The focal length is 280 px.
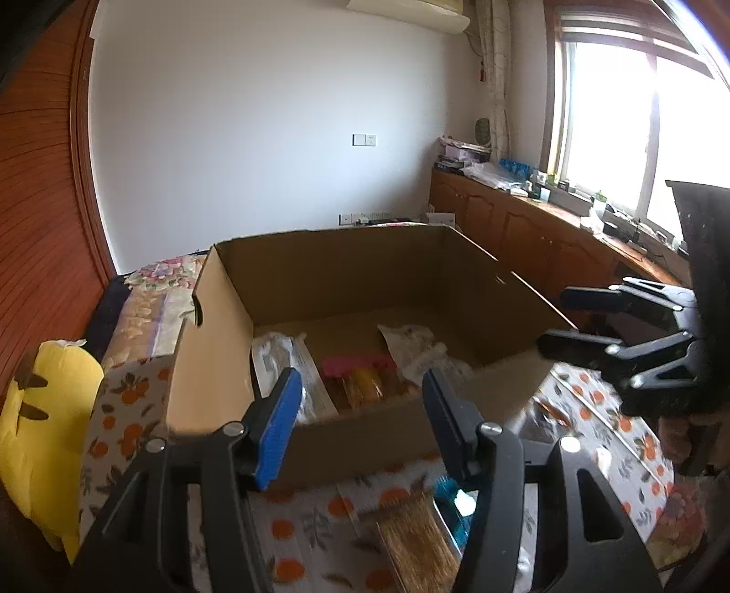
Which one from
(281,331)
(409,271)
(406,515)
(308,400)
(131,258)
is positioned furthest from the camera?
(131,258)

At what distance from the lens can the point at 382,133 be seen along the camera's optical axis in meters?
1.75

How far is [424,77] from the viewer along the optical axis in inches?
61.31

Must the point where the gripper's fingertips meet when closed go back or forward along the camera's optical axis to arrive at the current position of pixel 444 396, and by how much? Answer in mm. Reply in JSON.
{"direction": "back", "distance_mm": 37}

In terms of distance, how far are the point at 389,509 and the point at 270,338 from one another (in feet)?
0.74

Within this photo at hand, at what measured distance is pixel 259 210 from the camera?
177.6cm

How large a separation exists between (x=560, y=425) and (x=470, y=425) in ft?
0.79

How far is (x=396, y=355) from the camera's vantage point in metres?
0.31

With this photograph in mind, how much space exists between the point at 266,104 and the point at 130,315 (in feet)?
4.89

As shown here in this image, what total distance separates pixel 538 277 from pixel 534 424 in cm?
140.0

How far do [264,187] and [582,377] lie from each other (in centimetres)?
192.1

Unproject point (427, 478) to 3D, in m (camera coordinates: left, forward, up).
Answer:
(-0.056, 0.206, -0.154)

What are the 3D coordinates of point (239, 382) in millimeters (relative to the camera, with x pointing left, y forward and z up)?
(118, 242, -76)

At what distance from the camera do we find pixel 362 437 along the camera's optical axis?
0.492ft

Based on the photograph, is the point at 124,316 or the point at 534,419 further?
the point at 124,316

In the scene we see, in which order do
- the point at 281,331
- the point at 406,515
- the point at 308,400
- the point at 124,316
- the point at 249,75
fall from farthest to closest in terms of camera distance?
the point at 249,75, the point at 124,316, the point at 281,331, the point at 308,400, the point at 406,515

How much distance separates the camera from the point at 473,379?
0.494 ft

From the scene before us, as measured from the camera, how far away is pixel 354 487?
19.9cm

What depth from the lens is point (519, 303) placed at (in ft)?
0.84

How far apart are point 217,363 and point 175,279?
2.962 ft

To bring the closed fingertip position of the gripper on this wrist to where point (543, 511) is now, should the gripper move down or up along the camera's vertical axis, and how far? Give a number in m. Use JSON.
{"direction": "down", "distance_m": 0.024}

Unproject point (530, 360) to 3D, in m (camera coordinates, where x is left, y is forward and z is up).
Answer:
(-0.119, 0.171, -0.041)

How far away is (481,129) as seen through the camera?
184.0 centimetres

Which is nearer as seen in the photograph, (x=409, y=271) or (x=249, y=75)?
(x=409, y=271)

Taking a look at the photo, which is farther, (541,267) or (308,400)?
(541,267)

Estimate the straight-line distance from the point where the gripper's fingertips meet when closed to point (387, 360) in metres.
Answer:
0.18

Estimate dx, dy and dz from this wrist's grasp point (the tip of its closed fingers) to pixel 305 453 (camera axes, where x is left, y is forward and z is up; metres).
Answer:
(0.033, 0.013, -0.052)
